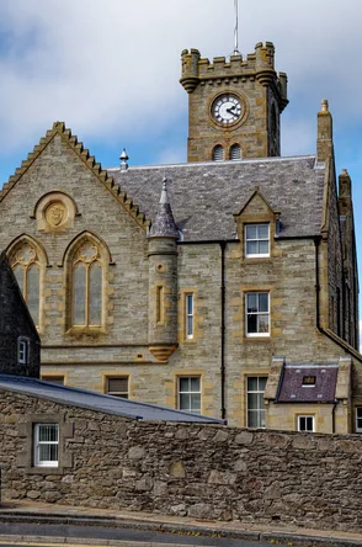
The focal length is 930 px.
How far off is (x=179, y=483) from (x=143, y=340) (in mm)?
20872

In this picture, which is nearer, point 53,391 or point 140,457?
point 140,457

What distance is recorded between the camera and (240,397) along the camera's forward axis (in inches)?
1600

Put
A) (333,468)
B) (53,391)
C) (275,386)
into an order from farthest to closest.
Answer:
(275,386)
(53,391)
(333,468)

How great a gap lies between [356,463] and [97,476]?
6329mm

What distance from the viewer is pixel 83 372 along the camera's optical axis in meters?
42.4

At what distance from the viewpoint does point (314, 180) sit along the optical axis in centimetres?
4406

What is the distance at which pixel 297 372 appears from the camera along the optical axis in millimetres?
39794

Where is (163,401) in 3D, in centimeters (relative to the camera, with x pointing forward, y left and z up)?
(4131, 79, -565)

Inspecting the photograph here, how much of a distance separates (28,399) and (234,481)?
19.7ft

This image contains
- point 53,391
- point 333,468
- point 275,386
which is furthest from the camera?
point 275,386

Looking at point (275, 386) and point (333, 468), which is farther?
point (275, 386)

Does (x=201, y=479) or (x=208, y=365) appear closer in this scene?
(x=201, y=479)

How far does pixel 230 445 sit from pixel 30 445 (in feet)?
18.1

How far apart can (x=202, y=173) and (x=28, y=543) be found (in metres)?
30.7

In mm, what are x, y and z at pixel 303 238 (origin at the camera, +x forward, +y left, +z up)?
(41276, -5401, 1546)

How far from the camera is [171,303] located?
137 feet

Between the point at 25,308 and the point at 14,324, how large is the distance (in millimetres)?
1346

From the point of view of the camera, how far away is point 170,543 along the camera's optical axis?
18.1m

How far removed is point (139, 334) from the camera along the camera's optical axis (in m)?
42.2

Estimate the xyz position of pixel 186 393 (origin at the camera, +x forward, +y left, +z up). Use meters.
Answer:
(41.49, -0.25, -5.35)

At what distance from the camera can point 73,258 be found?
1731 inches

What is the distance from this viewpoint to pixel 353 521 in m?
19.8
